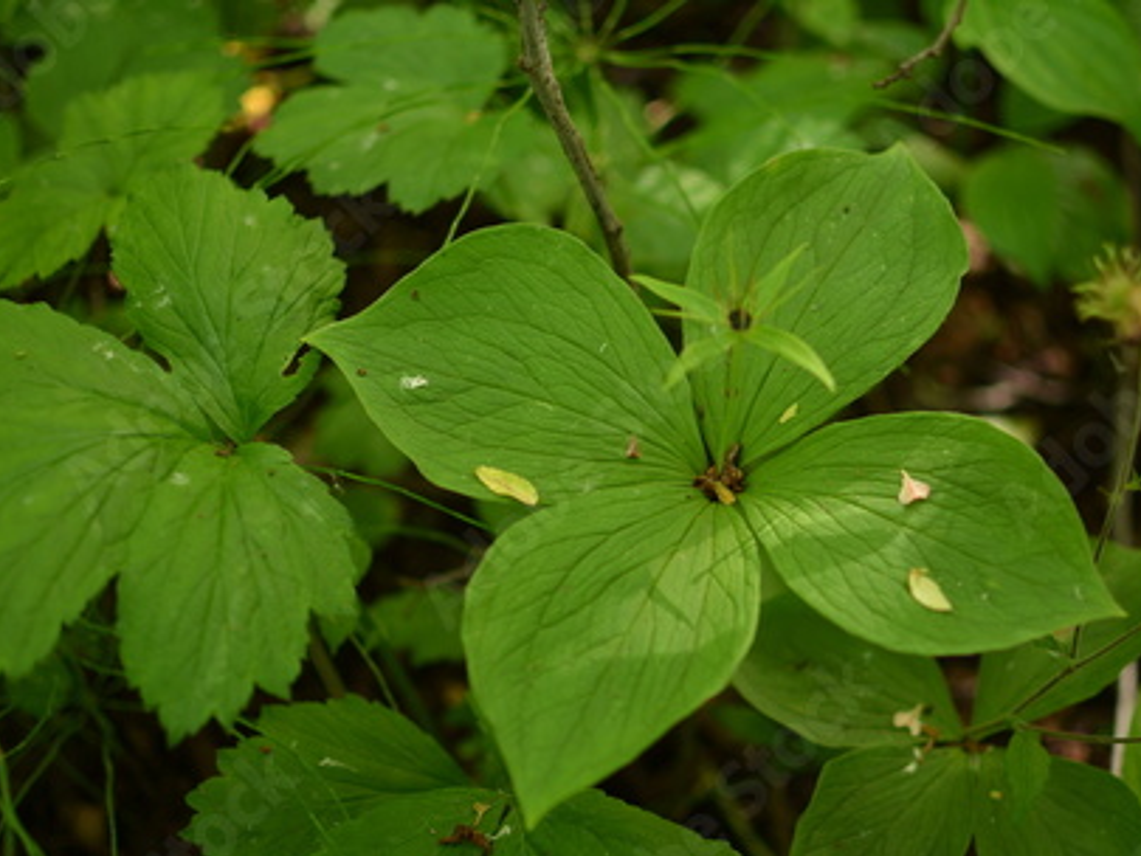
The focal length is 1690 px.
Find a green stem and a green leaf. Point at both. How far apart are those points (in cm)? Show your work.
Green stem: at (1074, 668), depth ≈ 35.7 cm
Green leaf: at (519, 370), depth ≈ 34.5 cm
Offset in the image plane ≈ 13.2 cm
Depth offset = 35.7 - 34.5 = 1.2 cm
Total distance = √(offset in the image plane² + depth offset²) = √(13.2² + 1.2²) = 13.3 cm
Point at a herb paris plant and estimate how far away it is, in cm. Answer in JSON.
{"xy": [669, 460], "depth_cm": 35.0}
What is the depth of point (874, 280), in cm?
35.3
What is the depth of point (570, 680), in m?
0.31
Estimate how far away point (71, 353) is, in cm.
33.8
